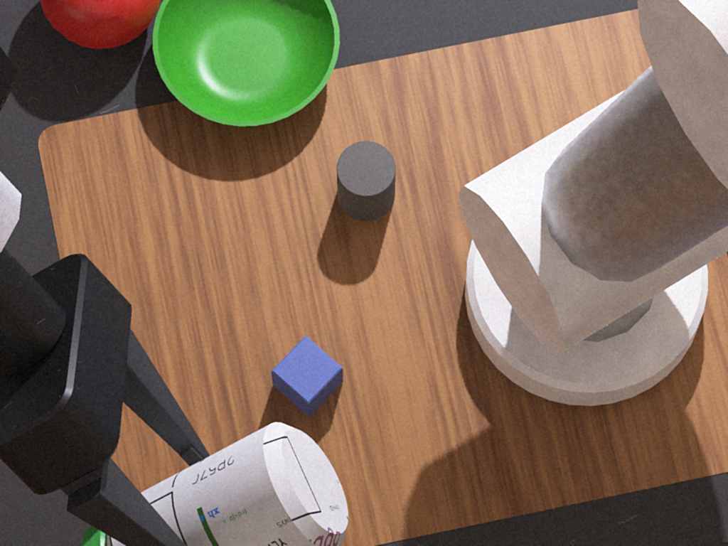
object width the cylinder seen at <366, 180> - 3 cm
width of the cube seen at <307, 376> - 3 cm
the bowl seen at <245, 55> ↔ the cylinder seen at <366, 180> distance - 12 cm
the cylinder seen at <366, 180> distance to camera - 175 cm
